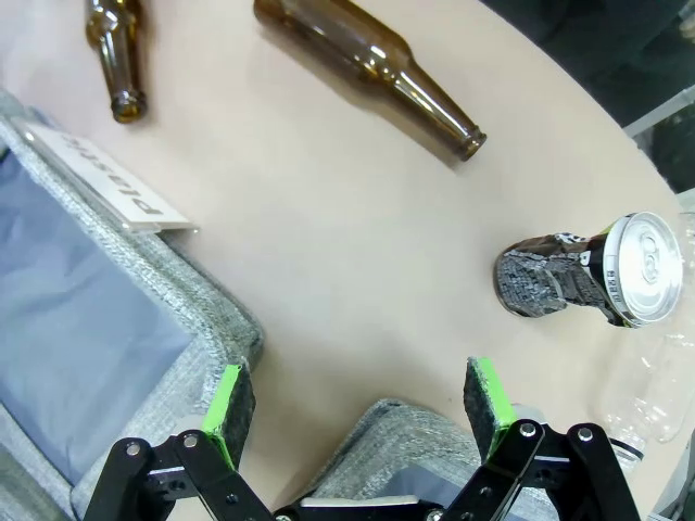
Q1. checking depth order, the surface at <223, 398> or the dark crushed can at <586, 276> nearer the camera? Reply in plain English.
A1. The closer one is the surface at <223, 398>.

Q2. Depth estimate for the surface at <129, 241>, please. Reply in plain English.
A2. Roughly 153 mm.

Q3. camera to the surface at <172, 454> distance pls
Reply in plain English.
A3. I'd estimate 90 mm.

